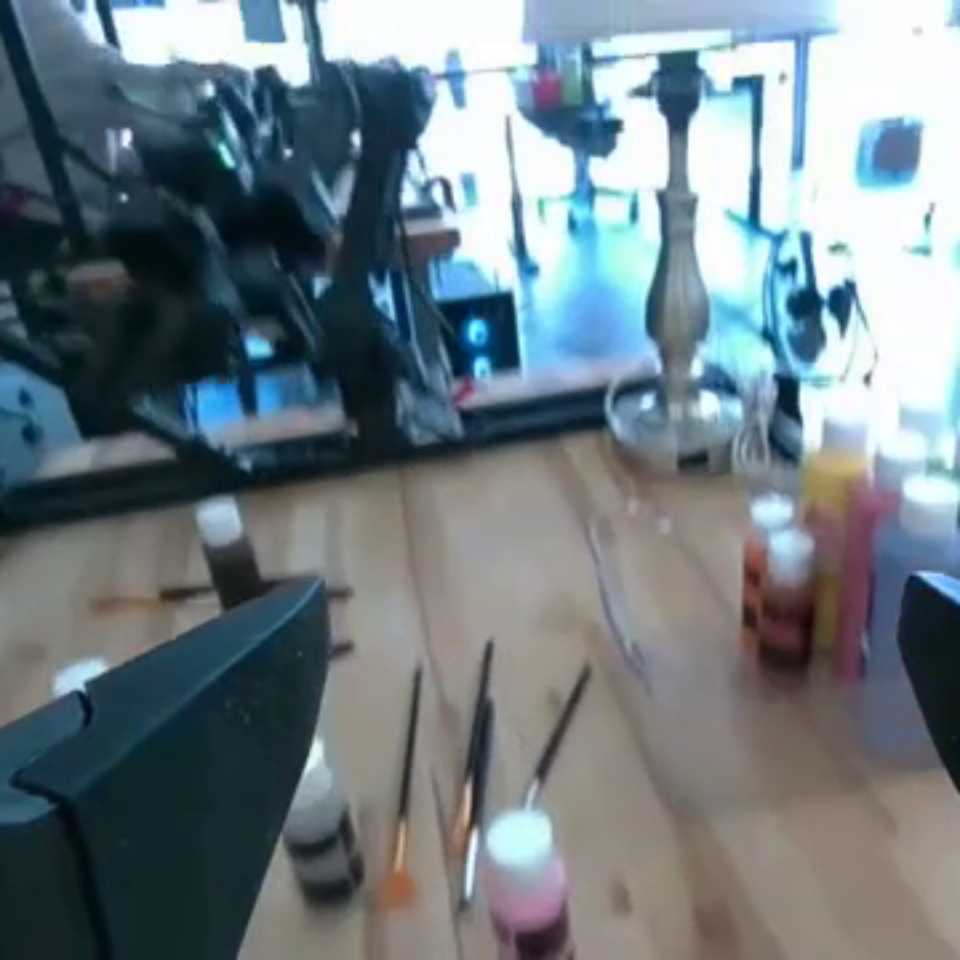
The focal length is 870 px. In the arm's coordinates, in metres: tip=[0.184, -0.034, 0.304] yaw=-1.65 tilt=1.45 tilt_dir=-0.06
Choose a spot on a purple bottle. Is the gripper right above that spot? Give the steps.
Purple bottle: pixel (924, 545)
Spot straight below the gripper: below the image
Error right in the image ≈ 0.150 m
Error up in the image ≈ 0.272 m
Image right, in the arm's axes = (cos(yaw), sin(yaw)) = (cos(-1.65), sin(-1.65)) = (-0.079, -0.997)
Image up, in the arm's axes = (-sin(yaw), cos(yaw)) = (0.997, -0.079)
Move = error right * image right + error up * image up = 0.150 * (-0.079, -0.997) + 0.272 * (0.997, -0.079) = (0.259, -0.171) m
Target = tip + move = (0.184, -0.034) + (0.259, -0.171) = (0.443, -0.205) m
Distance to move = sqrt(0.259^2 + (-0.171)^2) = 0.310 m
Lined up (within 0.02 m)? 0.310 >= 0.02, so no
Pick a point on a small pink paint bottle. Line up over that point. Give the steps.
Small pink paint bottle: pixel (526, 870)
Spot straight below the gripper: below the image
Error right in the image ≈ -0.047 m
Error up in the image ≈ 0.139 m
Image right, in the arm's axes = (cos(yaw), sin(yaw)) = (cos(-1.65), sin(-1.65)) = (-0.079, -0.997)
Image up, in the arm's axes = (-sin(yaw), cos(yaw)) = (0.997, -0.079)
Move = error right * image right + error up * image up = -0.047 * (-0.079, -0.997) + 0.139 * (0.997, -0.079) = (0.142, 0.036) m
Target = tip + move = (0.184, -0.034) + (0.142, 0.036) = (0.326, 0.002) m
Distance to move = sqrt(0.142^2 + 0.036^2) = 0.146 m
Lined up to begin with (within 0.02 m)? 0.146 >= 0.02, so no
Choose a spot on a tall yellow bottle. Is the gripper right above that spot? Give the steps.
Tall yellow bottle: pixel (836, 468)
Spot straight below the gripper: below the image
Error right in the image ≈ 0.133 m
Error up in the image ≈ 0.362 m
Image right, in the arm's axes = (cos(yaw), sin(yaw)) = (cos(-1.65), sin(-1.65)) = (-0.079, -0.997)
Image up, in the arm's axes = (-sin(yaw), cos(yaw)) = (0.997, -0.079)
Move = error right * image right + error up * image up = 0.133 * (-0.079, -0.997) + 0.362 * (0.997, -0.079) = (0.350, -0.161) m
Target = tip + move = (0.184, -0.034) + (0.350, -0.161) = (0.534, -0.195) m
Distance to move = sqrt(0.350^2 + (-0.161)^2) = 0.385 m
Lined up (within 0.02 m)? 0.385 >= 0.02, so no
